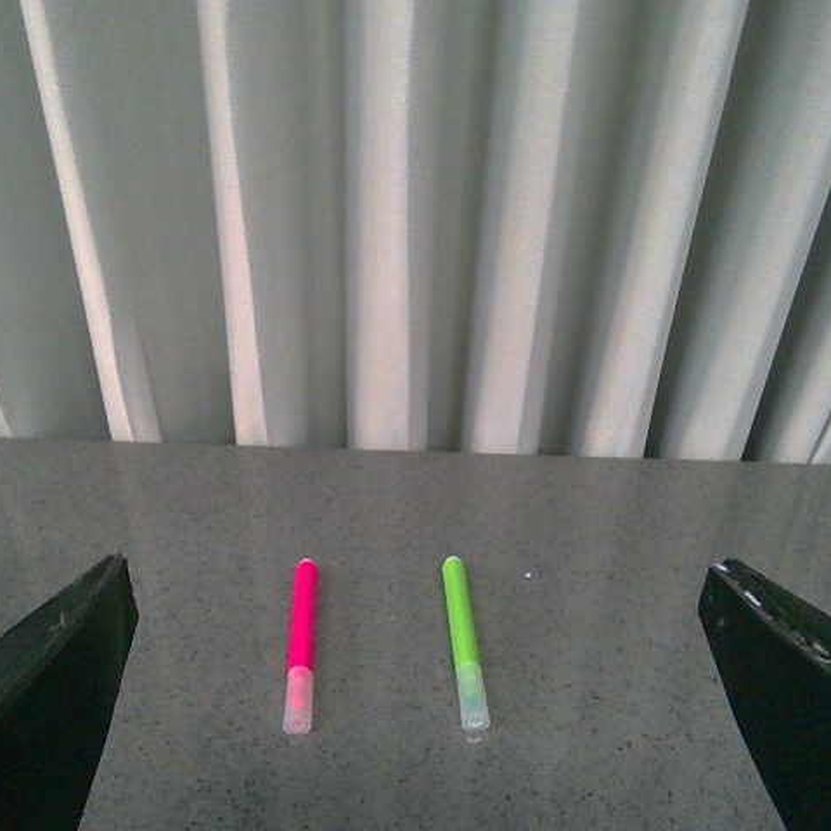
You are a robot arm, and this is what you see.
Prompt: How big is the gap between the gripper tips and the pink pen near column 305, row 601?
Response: Close to 14.8in.

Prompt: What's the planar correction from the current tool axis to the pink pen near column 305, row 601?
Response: It's 1.5in to the left and 10.4in down in the gripper's frame.

